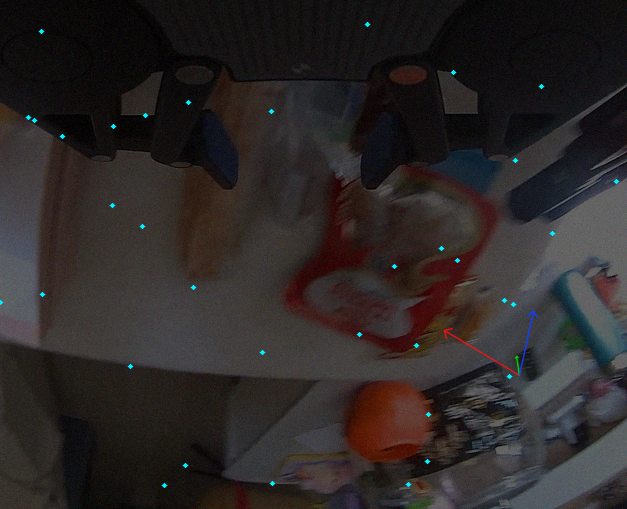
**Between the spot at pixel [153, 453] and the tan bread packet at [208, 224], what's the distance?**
Approximately 83.2in.

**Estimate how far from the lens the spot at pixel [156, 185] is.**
Approximately 7.8in.

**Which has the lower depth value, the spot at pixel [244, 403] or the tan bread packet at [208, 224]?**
The tan bread packet at [208, 224].

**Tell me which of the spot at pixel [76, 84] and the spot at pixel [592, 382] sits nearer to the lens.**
The spot at pixel [76, 84].

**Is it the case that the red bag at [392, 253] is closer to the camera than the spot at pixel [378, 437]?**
Yes.

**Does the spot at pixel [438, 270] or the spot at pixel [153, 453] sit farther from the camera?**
The spot at pixel [153, 453].

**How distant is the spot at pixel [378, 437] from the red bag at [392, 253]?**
Approximately 17.1in.

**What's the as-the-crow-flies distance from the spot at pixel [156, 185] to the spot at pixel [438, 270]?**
Approximately 6.7in.

